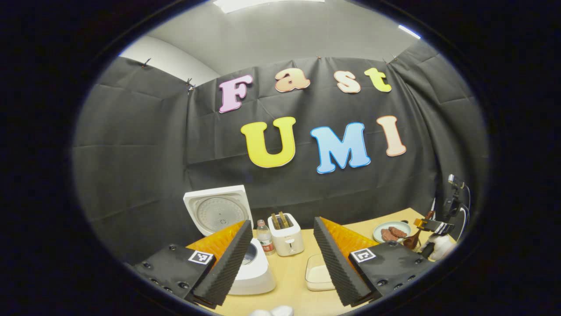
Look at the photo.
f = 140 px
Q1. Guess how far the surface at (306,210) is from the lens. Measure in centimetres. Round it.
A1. 86 cm

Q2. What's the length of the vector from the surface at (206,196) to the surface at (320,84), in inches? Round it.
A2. 40 in

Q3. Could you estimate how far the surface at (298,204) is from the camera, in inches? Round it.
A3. 34 in

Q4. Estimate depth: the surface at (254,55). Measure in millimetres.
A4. 1894 mm

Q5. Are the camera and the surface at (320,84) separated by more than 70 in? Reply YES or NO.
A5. NO

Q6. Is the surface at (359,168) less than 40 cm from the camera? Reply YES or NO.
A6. NO

